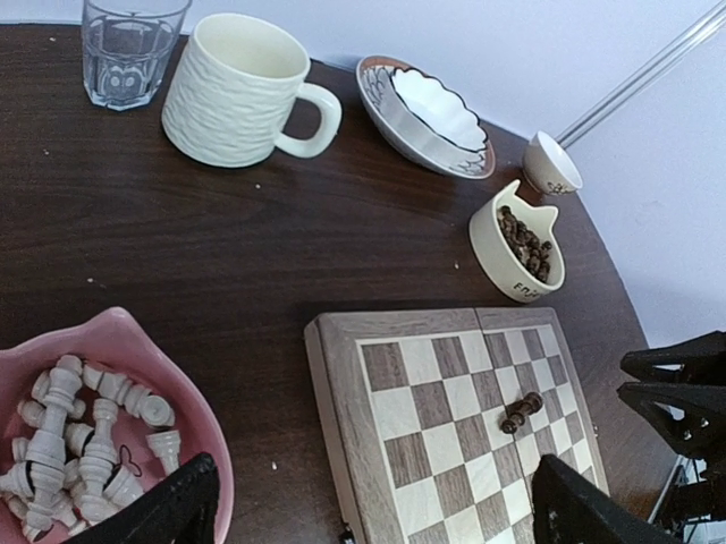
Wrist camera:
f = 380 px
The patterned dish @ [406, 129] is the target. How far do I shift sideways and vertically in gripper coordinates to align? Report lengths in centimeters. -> To line the gripper up with the patterned dish @ [406, 129] in its own frame, it should move 2.9 cm right and 7.9 cm up.
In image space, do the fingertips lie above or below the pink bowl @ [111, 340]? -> The fingertips appear below the pink bowl @ [111, 340] in the photo.
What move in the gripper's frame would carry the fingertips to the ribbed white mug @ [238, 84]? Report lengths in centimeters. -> It's 8.8 cm left, 11.5 cm up and 17.7 cm forward in the gripper's frame.
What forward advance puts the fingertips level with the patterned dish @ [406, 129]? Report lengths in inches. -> 13.2 in from the fingertips.
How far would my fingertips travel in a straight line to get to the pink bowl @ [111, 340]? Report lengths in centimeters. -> 12.8 cm in a straight line.
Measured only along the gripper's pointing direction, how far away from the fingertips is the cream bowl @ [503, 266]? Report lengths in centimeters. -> Around 28.7 cm forward.
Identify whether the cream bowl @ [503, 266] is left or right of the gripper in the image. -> My answer: right.
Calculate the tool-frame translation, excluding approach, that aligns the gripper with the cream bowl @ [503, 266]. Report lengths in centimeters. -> To line the gripper up with the cream bowl @ [503, 266] in its own frame, it should move 12.8 cm right and 5.2 cm down.
